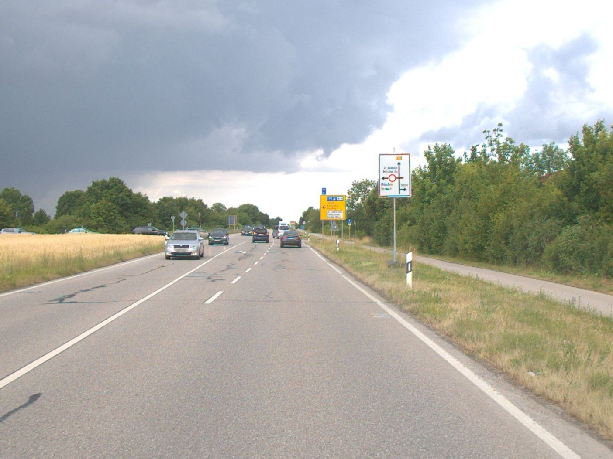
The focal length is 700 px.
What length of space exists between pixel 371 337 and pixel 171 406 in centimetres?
461

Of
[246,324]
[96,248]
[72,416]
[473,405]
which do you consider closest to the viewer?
[72,416]

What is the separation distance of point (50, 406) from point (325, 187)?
65.0 m

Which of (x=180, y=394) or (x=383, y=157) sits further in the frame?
(x=383, y=157)

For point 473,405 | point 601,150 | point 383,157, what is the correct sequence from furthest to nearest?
point 601,150 > point 383,157 > point 473,405

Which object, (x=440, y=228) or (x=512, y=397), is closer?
(x=512, y=397)

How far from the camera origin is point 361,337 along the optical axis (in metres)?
10.2

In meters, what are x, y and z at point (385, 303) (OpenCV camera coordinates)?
(1.68, 1.50, 15.06)

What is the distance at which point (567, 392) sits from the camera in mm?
6359

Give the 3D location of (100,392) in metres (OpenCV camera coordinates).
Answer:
(-1.92, 1.45, 6.56)

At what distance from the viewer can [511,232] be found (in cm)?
3312

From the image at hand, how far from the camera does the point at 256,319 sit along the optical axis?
39.7 feet

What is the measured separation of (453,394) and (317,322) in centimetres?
514

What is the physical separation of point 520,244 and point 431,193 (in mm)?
23652

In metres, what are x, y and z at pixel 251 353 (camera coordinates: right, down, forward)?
(-0.69, 1.47, 8.78)

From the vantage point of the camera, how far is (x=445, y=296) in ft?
47.8

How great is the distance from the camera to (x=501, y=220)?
33854 millimetres

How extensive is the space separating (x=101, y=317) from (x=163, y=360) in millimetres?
4420

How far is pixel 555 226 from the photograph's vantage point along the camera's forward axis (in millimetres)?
28324

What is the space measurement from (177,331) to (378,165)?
17.6m

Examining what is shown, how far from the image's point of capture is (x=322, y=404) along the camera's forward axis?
20.2 ft

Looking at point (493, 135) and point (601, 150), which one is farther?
point (493, 135)

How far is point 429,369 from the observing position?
7818 mm
